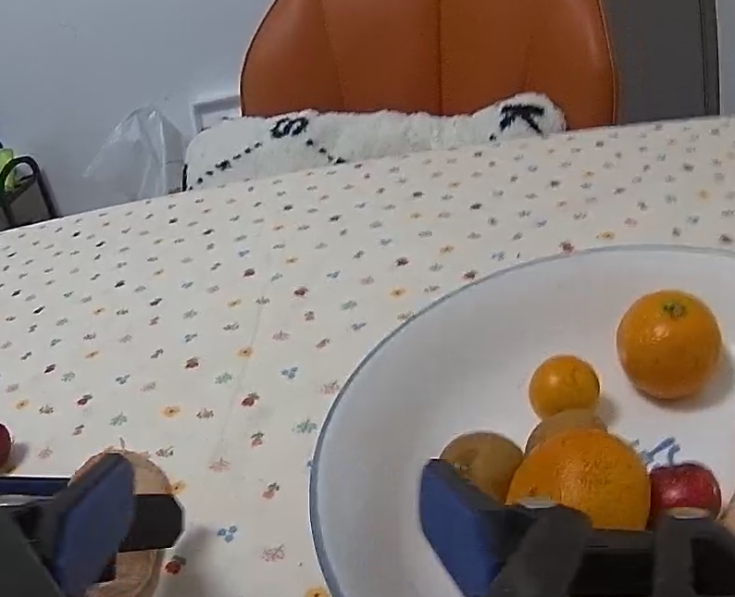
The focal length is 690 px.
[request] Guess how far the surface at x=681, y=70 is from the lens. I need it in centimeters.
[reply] Around 160.2 cm.
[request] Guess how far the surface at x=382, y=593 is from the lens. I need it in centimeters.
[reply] Around 16.7 cm.
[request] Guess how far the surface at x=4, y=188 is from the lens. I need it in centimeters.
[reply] Around 166.0 cm.
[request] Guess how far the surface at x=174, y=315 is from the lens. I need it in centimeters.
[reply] Around 36.7 cm.
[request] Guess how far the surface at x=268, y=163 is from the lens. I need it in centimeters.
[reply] Around 76.7 cm.
